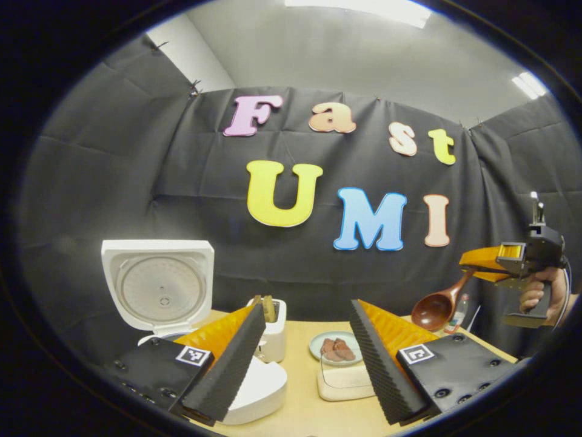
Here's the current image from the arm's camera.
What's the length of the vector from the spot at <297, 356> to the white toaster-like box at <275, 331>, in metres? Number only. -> 0.188
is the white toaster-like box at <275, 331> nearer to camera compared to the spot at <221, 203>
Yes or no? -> yes
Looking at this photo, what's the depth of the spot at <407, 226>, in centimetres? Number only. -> 80.3
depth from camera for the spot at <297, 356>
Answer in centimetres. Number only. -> 49.7
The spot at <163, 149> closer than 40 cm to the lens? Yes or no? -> no
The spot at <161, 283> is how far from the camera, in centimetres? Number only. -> 33.6
